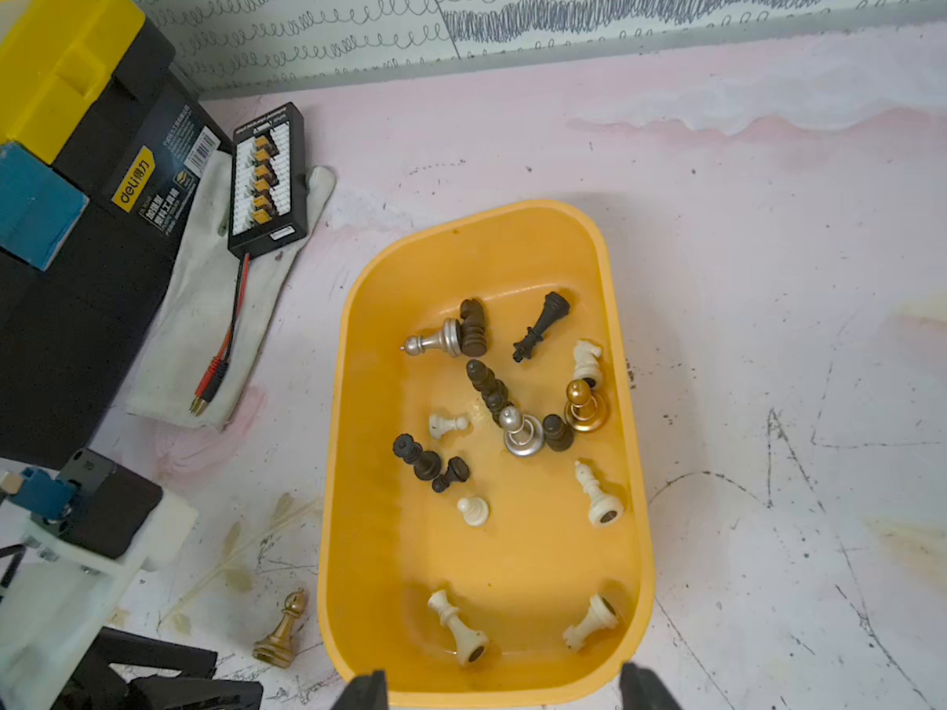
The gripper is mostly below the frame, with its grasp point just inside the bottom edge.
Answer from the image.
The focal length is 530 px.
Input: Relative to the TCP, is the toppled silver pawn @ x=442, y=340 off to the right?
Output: nope
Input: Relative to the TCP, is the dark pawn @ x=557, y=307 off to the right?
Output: yep
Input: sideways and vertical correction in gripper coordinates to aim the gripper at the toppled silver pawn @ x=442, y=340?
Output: left: 1.4 inches / down: 1.4 inches
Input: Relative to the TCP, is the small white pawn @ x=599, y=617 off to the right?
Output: yep
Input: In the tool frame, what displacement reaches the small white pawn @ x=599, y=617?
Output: right: 2.0 inches / down: 4.7 inches / forward: 5.0 inches
